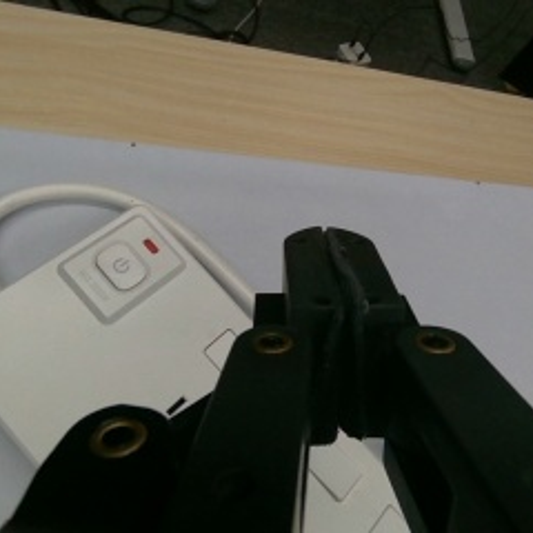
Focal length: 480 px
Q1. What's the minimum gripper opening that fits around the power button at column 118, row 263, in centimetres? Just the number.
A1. 1.8

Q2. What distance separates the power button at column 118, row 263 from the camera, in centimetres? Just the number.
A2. 17.8

